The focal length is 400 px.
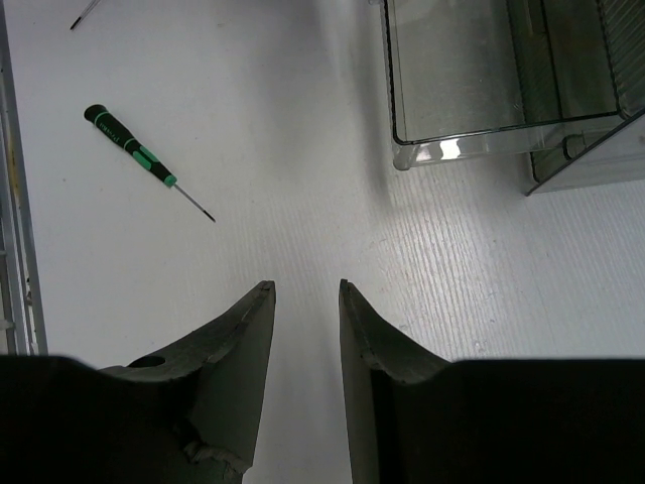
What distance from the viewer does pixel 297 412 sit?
0.953ft

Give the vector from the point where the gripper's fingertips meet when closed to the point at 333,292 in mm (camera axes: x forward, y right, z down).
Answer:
(149, 14, 17)

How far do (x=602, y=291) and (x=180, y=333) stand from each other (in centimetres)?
31.2

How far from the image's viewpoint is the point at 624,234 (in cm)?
27.6

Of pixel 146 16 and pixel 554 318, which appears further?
pixel 146 16

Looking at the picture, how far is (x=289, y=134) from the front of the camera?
320mm

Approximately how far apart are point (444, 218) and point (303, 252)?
10.9 centimetres

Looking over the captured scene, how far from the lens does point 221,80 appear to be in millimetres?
335

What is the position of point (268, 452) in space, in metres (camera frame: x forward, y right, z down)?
(0.290, -0.040, 0.151)

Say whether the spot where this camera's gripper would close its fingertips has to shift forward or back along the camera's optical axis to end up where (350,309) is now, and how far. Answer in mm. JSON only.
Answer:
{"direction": "back", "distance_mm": 37}

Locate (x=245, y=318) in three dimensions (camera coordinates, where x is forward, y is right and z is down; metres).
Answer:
(0.103, -0.020, 0.018)

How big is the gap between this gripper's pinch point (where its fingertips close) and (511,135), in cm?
13.9

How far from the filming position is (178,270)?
318 millimetres

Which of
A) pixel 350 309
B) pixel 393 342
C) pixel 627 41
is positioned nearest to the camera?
pixel 393 342

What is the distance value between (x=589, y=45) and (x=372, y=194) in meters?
0.157

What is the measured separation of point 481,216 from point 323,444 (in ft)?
0.666

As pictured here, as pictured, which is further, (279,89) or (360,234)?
(279,89)

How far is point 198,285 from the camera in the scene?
0.314 m

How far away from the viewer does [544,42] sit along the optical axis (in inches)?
9.89

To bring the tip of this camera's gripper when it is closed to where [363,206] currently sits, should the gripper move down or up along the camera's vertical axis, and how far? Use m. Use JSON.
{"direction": "up", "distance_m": 0.049}

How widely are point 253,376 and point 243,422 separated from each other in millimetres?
15

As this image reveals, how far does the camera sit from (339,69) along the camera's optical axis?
322 millimetres

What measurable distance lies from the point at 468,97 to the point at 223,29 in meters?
0.216

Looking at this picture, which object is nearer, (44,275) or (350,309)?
(350,309)

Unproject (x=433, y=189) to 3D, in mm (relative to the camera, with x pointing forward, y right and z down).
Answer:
(298, 84, -45)

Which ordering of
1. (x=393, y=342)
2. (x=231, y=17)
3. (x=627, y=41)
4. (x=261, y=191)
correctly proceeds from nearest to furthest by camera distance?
(x=393, y=342) < (x=627, y=41) < (x=261, y=191) < (x=231, y=17)

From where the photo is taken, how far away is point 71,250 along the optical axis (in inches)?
13.15
